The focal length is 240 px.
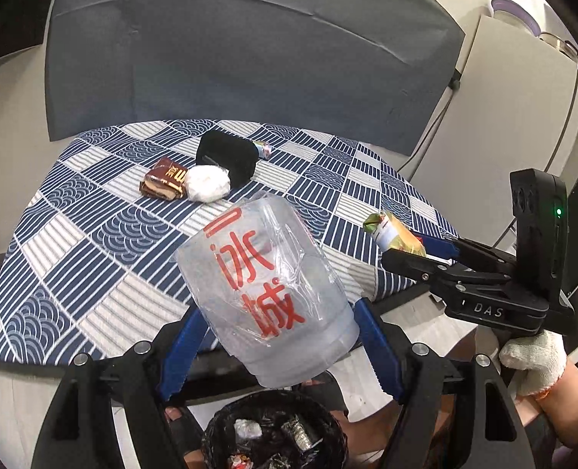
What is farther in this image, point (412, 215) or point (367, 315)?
point (412, 215)

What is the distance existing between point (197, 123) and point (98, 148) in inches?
8.68

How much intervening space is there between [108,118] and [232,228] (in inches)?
20.24

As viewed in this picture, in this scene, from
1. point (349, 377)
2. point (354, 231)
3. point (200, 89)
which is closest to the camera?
point (354, 231)

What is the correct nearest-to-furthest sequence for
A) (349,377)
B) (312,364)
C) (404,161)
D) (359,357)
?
(312,364)
(349,377)
(359,357)
(404,161)

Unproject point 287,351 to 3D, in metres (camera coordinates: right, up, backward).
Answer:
(-0.001, -0.043, -0.080)

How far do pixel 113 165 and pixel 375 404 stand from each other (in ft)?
2.67

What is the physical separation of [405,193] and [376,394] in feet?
1.80

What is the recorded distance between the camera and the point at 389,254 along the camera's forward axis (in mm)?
169

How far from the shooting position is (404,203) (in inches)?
17.67

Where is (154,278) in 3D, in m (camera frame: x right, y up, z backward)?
(-0.120, -0.038, -0.184)

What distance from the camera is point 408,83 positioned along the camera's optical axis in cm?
55.7

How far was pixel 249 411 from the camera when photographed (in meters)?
0.38

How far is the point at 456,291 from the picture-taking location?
0.366 feet

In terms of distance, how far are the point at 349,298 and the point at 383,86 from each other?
2.067 feet

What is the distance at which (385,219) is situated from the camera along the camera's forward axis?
0.596 feet

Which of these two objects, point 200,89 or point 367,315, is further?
point 200,89

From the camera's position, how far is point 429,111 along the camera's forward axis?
2.190 feet

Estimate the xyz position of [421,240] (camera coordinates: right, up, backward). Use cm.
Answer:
(12.9, -0.5, -20.4)

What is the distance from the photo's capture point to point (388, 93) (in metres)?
0.57

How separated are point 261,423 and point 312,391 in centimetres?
15.1

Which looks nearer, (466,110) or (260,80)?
(260,80)

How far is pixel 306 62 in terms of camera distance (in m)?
0.44
